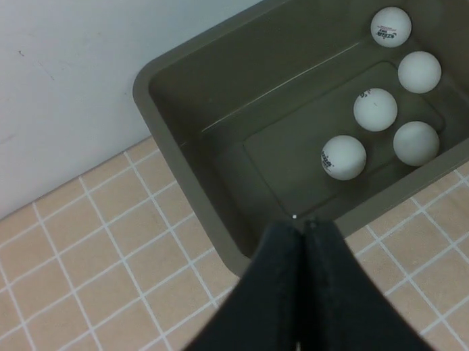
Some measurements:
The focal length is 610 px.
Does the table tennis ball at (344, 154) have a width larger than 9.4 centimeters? no
